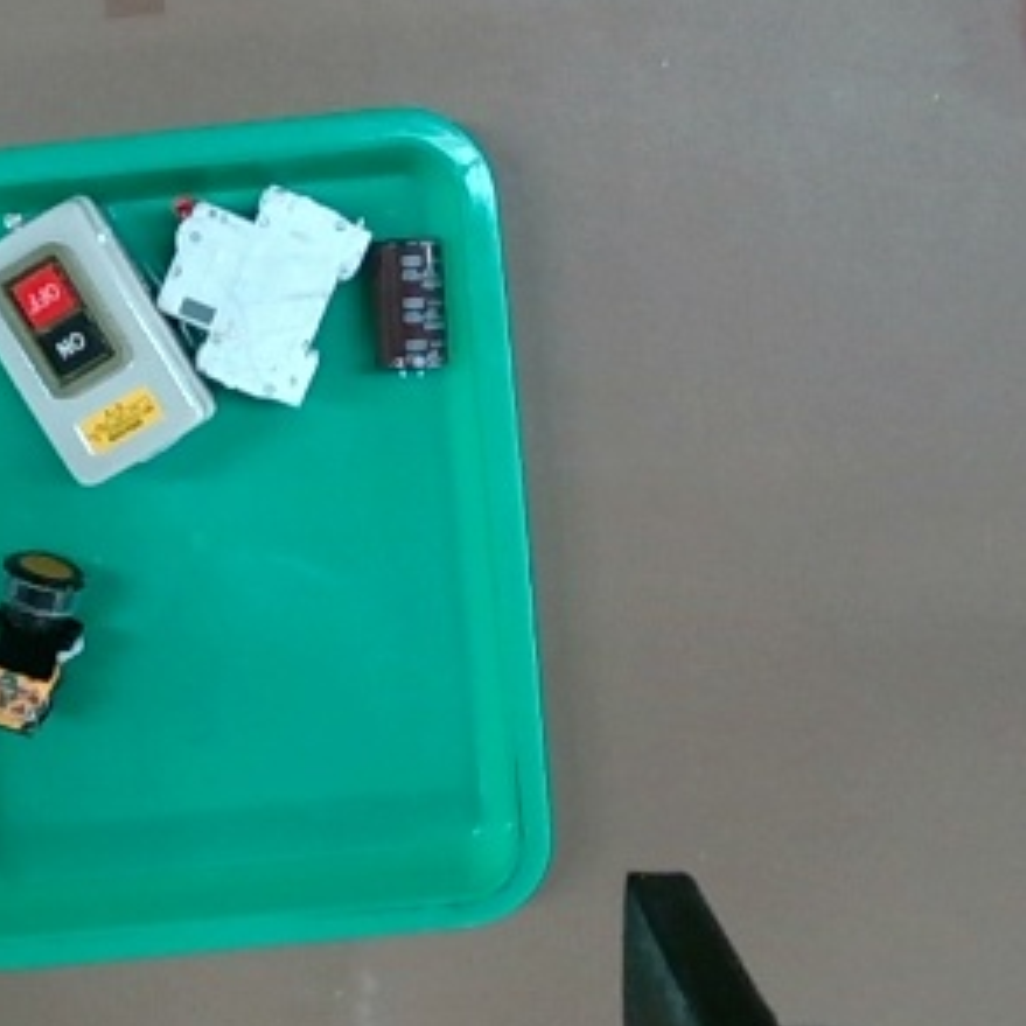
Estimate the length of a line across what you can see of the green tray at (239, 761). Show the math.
Actual size ≈ 33.1 cm
Edge pixels: (149, 136), (230, 948)
Size in pixels = √((230 - 149)² + (948 - 136)²) = 816 px
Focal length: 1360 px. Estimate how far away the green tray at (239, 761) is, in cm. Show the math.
Depth = focal length × actual size / size in pixels = 1360 × 33.1 / 816 = 55.2 cm
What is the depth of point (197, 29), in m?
0.537
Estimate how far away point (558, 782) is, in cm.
57.5
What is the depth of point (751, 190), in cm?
54.4
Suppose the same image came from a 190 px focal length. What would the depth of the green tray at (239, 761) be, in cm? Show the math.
Depth = focal length × actual size / size in pixels = 190 × 33.1 / 816 = 7.7 cm
